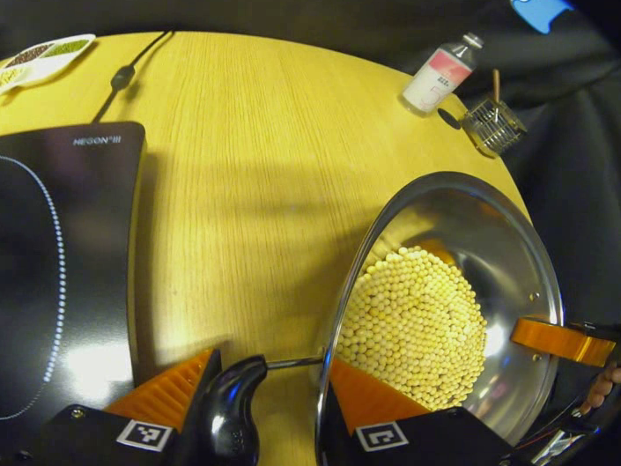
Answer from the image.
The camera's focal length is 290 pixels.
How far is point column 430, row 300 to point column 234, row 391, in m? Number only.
0.168
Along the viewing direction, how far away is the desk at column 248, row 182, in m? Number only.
0.216
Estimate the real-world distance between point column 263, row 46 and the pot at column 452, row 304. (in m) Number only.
0.431
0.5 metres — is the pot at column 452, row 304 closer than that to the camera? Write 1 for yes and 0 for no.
1
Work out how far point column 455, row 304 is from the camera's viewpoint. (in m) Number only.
0.215
